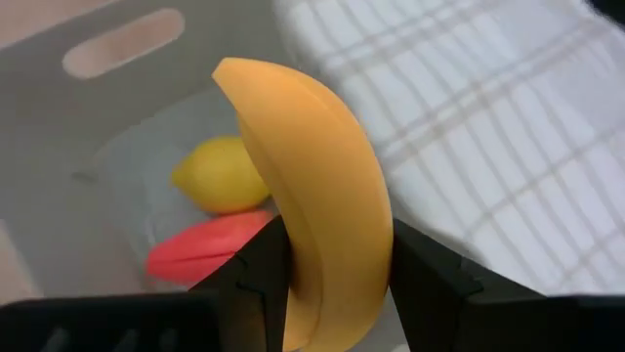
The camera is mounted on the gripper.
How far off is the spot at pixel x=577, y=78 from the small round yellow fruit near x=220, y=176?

253 mm

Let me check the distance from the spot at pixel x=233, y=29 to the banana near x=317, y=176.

126 mm

